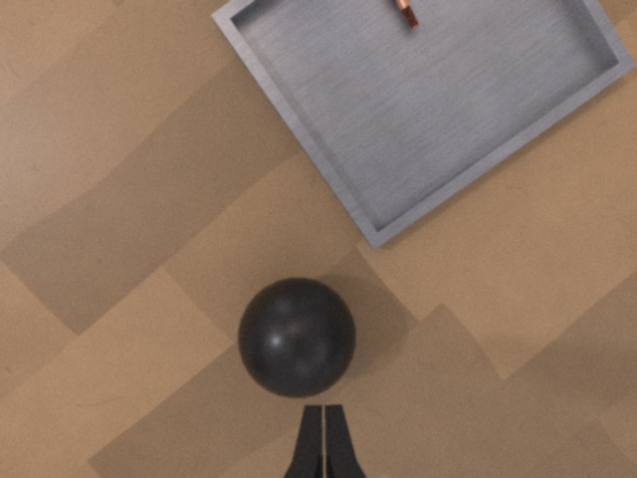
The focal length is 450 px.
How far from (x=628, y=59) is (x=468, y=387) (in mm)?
189

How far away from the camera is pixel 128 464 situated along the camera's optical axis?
25.0cm

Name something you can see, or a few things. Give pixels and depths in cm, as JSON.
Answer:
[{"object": "bolt", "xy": [408, 14], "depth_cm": 22.2}, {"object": "ball", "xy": [297, 338], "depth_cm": 18.9}, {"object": "tray", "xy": [419, 89], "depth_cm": 23.2}]

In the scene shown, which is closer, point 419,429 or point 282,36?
point 282,36

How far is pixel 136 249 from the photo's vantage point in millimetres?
238

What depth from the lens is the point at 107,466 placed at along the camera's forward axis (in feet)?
0.820

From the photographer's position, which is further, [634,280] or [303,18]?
[634,280]

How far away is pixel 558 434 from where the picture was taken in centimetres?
25.9

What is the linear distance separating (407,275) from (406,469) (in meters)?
0.112

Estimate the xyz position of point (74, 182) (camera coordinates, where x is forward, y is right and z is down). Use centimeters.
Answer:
(23.3, -12.6, -2.9)

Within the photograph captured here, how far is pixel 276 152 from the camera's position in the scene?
0.772 ft

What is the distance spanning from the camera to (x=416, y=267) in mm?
245

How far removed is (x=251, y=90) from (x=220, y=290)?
10.6 cm

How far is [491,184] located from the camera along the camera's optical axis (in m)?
0.242

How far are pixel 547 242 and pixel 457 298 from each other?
0.058 m

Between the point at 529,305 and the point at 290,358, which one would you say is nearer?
the point at 290,358

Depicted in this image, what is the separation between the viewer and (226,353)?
0.807 ft

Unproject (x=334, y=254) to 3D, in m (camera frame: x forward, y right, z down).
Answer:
(0.243, 0.009, 0.008)
